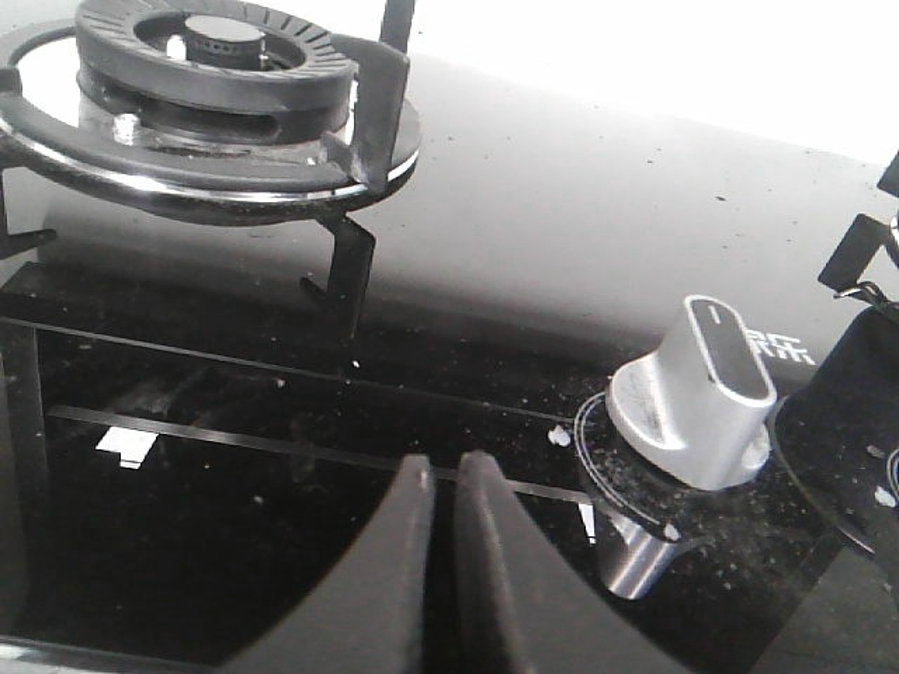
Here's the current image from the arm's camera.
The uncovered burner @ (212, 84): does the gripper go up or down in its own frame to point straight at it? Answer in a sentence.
It's up in the gripper's frame.
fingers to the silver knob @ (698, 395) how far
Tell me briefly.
About 7.8 cm straight-line.
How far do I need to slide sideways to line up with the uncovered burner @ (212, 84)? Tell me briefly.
Probably 8.5 cm left.
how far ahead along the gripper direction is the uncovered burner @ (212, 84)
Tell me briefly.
Approximately 17.4 cm.
